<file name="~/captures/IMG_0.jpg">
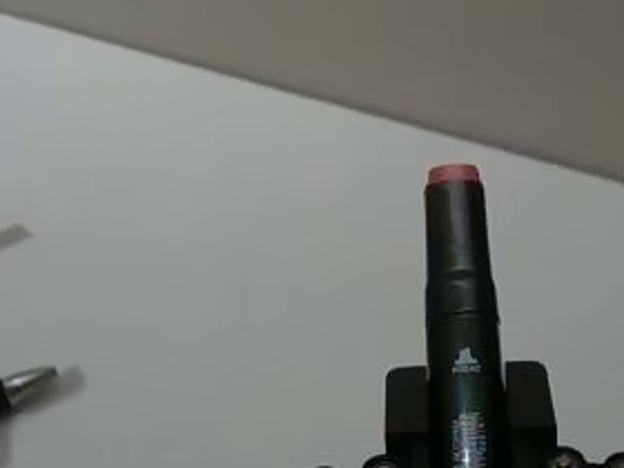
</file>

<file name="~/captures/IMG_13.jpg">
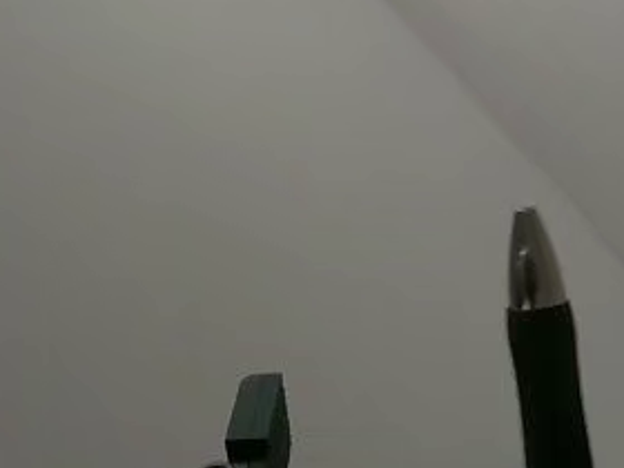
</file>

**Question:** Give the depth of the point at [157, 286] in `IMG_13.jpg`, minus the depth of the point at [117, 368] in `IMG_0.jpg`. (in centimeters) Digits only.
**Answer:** 46.4

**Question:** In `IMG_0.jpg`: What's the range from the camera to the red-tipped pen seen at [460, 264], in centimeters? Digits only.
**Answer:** 17.1

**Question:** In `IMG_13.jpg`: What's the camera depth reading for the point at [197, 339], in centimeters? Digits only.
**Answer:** 79.6

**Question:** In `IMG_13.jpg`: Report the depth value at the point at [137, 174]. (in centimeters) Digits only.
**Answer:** 82.2

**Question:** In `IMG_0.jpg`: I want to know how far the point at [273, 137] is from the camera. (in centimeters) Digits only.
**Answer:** 40.8

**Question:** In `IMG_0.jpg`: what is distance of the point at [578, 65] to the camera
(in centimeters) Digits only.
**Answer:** 32.6

